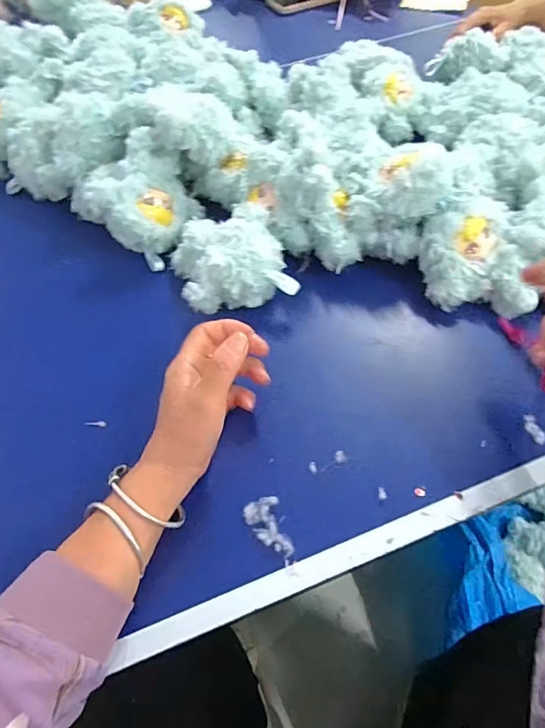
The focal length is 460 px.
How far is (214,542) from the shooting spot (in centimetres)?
37.0

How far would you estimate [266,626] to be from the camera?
2.649 feet

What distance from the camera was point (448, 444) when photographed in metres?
0.401

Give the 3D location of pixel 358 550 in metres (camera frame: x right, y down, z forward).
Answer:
(0.068, 0.146, 0.360)

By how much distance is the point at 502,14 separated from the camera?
28.46 inches

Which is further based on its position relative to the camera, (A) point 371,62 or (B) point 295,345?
(A) point 371,62

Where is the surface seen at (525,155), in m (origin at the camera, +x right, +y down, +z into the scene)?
(0.270, -0.223, 0.487)

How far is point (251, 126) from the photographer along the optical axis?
0.578 metres

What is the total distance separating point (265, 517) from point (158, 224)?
33.7 cm

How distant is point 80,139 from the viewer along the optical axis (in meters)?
0.525

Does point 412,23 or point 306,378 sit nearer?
point 306,378

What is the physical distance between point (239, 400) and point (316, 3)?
0.901 metres

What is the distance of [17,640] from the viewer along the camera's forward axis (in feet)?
0.902

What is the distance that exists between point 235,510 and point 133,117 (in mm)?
444

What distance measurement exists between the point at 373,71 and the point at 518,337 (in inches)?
17.08

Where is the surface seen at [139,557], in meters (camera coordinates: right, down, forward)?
(-0.095, 0.138, 0.328)

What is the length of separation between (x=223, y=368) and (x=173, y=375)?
50mm

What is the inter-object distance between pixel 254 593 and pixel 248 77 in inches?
23.67

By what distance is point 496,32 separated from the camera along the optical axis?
0.664m

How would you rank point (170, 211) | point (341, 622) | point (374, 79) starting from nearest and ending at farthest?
point (170, 211) < point (374, 79) < point (341, 622)

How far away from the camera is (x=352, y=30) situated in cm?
83.3

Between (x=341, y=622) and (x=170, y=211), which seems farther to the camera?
(x=341, y=622)

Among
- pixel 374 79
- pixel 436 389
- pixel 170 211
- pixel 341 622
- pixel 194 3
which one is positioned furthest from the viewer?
pixel 194 3
